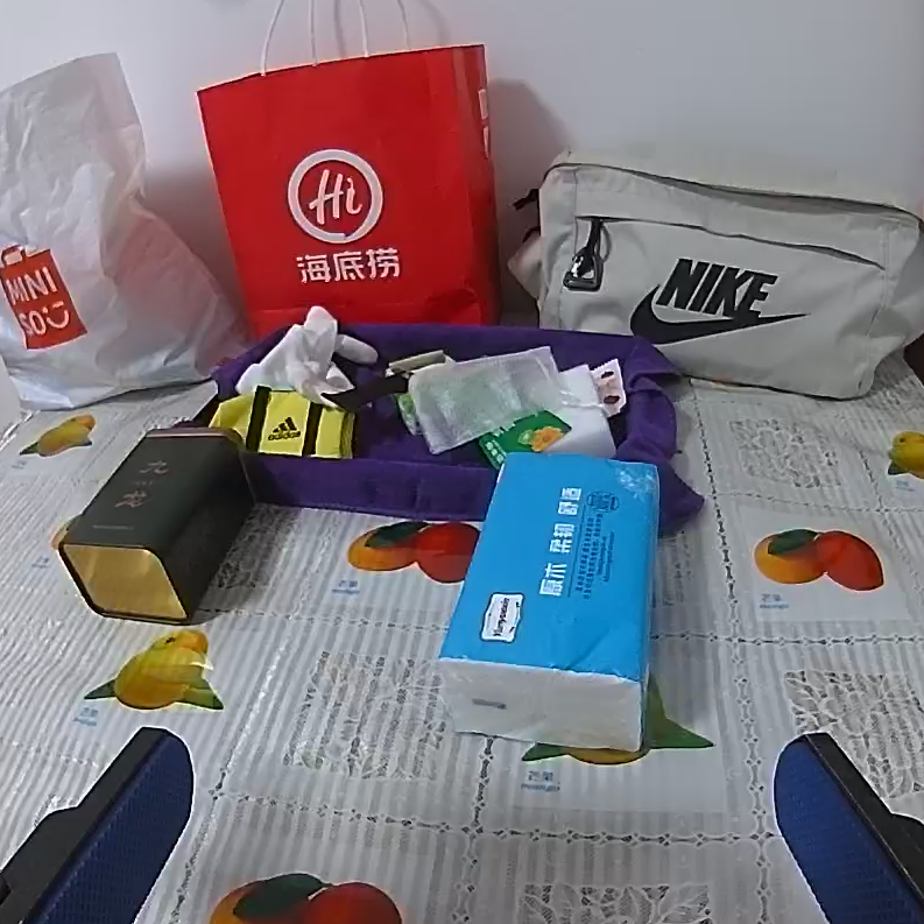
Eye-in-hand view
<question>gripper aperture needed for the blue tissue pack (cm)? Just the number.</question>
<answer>8.6</answer>
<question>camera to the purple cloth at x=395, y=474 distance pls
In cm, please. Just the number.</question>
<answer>44.4</answer>
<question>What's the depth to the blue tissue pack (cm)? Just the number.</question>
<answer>29.5</answer>
